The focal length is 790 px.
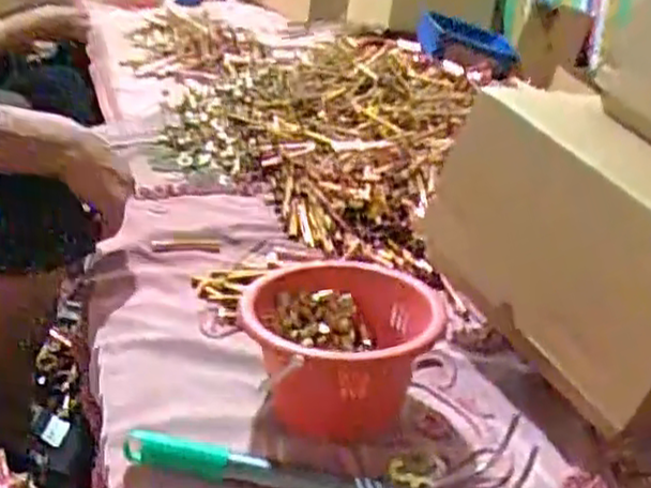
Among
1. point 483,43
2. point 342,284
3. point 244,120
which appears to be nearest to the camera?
point 342,284

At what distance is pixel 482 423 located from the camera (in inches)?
28.77

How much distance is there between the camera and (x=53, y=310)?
97.5cm

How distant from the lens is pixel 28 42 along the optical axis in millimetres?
1670

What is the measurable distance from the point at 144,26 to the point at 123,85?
0.38 meters

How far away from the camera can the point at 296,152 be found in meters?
1.21

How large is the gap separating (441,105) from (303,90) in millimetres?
262

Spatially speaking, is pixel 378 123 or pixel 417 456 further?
pixel 378 123

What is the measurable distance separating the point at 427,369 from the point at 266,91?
2.311ft

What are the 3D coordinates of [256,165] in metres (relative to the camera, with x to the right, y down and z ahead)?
(-0.102, -0.116, 1.170)

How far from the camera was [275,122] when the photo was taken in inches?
47.86

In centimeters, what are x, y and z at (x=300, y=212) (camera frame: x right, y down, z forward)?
(-3.3, -4.1, 103.0)

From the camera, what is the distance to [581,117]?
865 mm

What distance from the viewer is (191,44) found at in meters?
1.54

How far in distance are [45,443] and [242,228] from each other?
0.39m

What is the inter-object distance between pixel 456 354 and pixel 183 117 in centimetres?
68.7

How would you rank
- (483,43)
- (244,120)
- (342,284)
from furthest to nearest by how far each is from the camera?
1. (483,43)
2. (244,120)
3. (342,284)

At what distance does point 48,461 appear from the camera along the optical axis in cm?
105.1

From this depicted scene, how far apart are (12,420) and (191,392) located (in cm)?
40.3

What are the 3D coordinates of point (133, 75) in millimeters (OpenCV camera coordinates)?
(-361, -316, 1476)

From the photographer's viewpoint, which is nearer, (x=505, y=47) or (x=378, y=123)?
(x=378, y=123)

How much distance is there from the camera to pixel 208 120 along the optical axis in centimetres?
125.6

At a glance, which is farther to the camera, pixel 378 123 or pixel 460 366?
pixel 378 123
